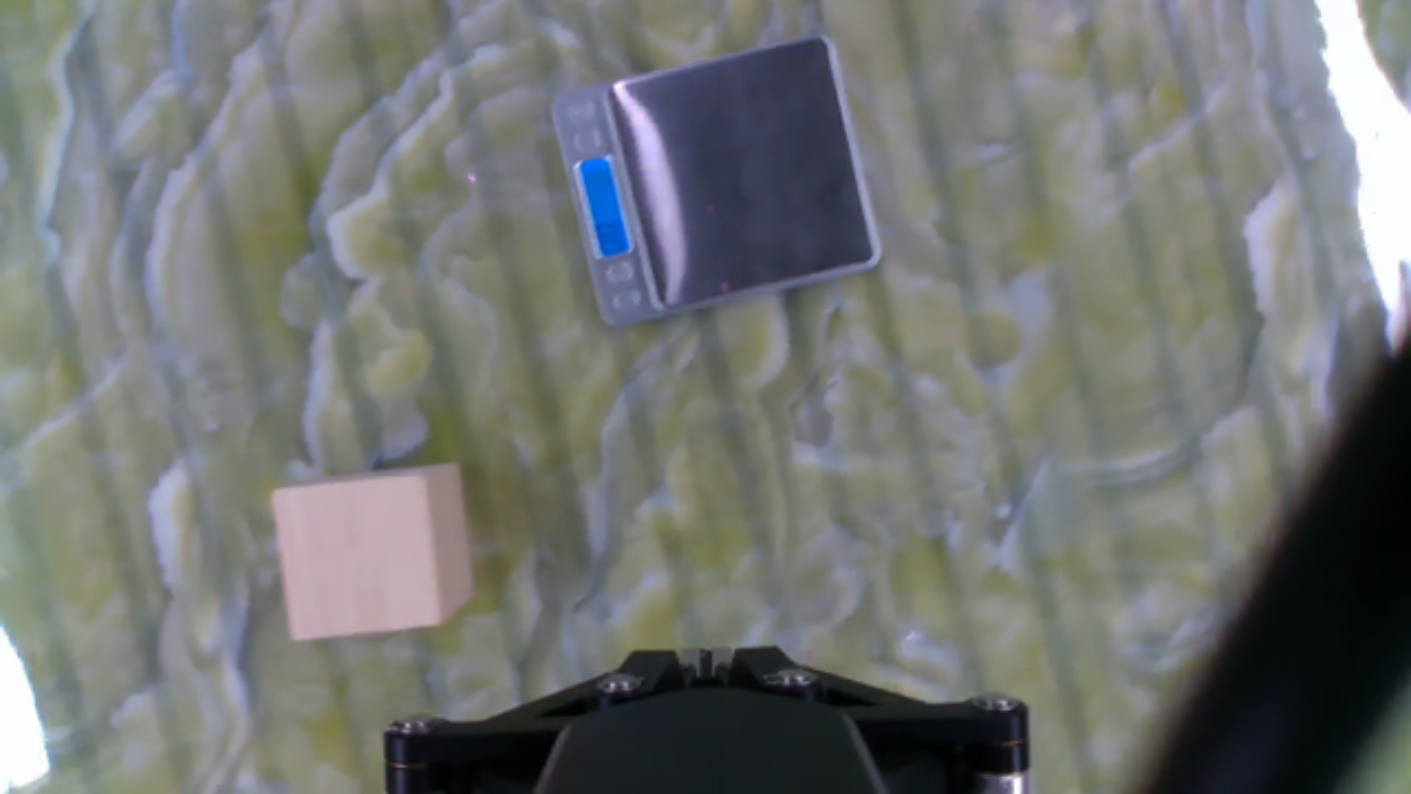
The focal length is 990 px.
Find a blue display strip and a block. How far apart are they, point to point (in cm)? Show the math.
Blue display strip: at (596, 168), depth ≈ 44.1 cm
Block: at (375, 543), depth ≈ 39.4 cm
Offset across the image ≈ 17.9 cm
Depth offset = 44.1 - 39.4 = 4.7 cm
Total distance = √(offset across the image² + depth offset²) = √(17.9² + 4.7²) = 18.5 cm
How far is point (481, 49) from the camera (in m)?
0.45
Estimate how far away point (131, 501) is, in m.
0.45
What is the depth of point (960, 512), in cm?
45.8
